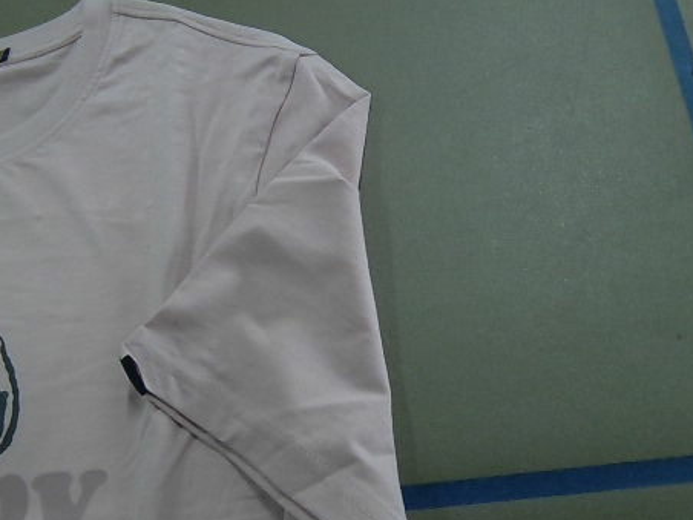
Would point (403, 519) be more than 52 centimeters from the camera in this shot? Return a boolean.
False
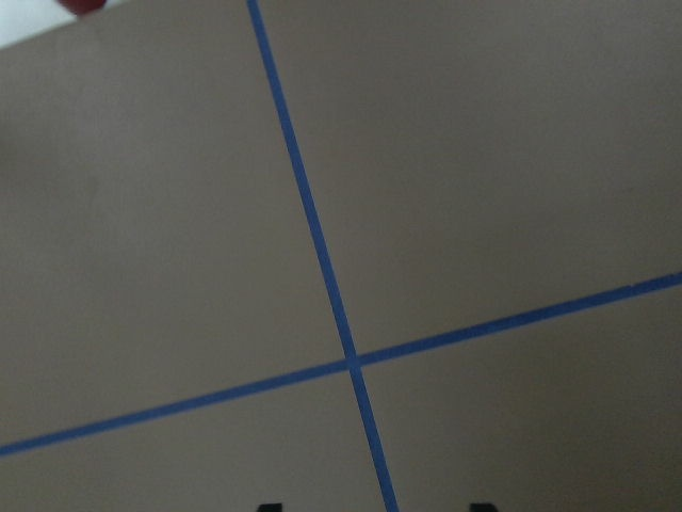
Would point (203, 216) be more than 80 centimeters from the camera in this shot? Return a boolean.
False
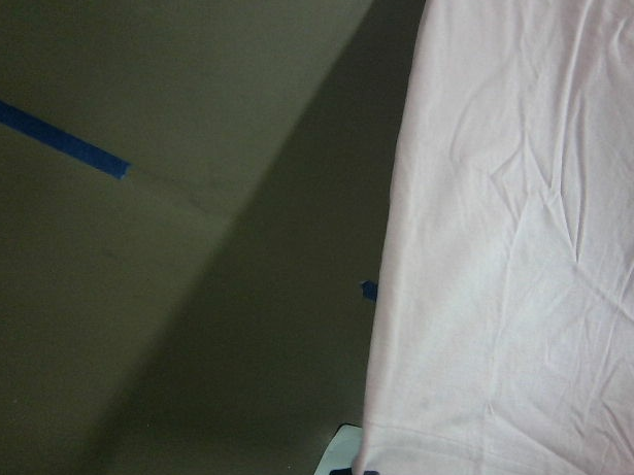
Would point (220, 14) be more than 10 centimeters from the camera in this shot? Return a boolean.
True
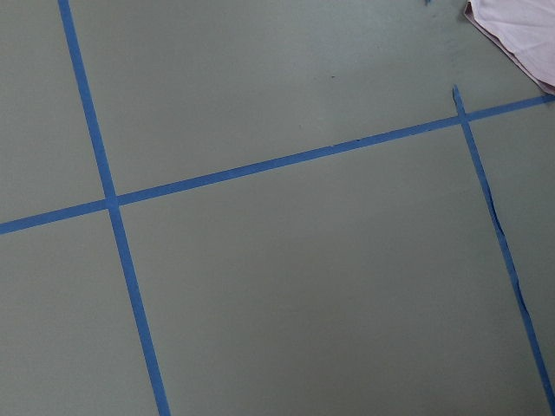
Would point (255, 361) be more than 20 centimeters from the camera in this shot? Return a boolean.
True
